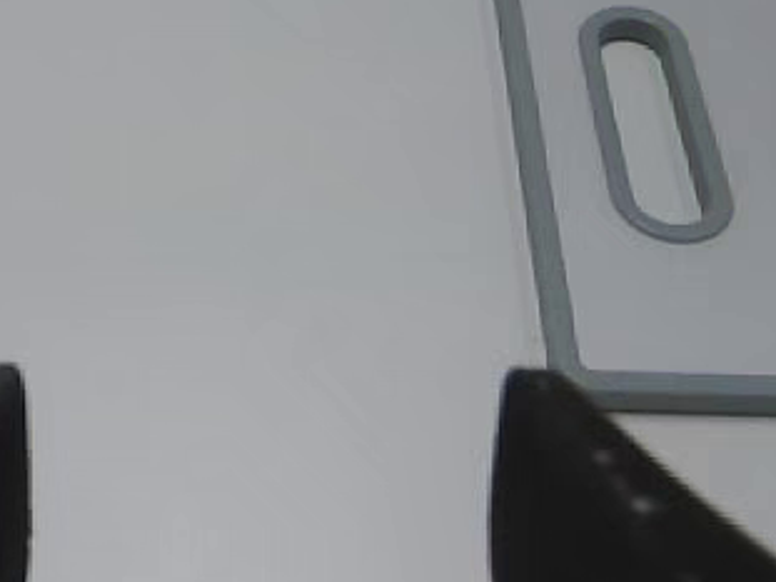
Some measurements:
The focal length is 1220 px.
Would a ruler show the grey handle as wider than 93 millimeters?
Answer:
Nope
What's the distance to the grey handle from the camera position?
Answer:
477 millimeters
